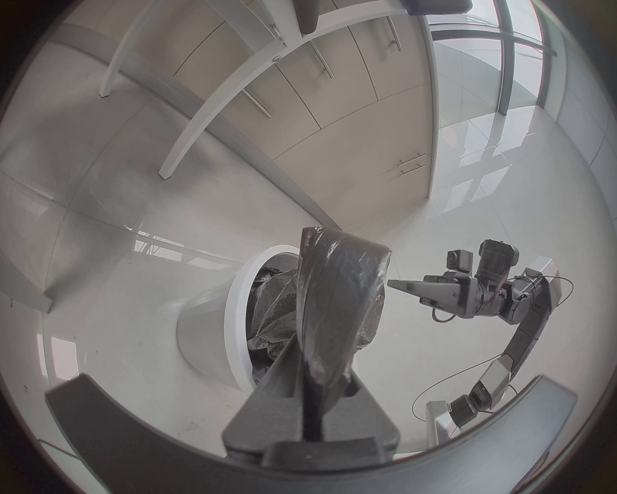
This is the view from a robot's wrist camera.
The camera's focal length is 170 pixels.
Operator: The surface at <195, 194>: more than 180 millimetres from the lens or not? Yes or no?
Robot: yes
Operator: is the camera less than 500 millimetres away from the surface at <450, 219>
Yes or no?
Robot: no
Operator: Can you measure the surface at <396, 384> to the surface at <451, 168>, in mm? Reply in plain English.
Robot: Around 1522 millimetres, point to point.
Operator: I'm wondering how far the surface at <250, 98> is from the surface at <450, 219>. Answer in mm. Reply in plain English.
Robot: 1225 millimetres
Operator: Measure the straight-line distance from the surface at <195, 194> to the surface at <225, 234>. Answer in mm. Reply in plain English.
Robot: Approximately 143 millimetres.
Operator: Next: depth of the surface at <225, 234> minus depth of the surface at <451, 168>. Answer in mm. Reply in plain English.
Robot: Estimated -477 millimetres.
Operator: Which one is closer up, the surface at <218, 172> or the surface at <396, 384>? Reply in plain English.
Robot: The surface at <218, 172> sits closer.
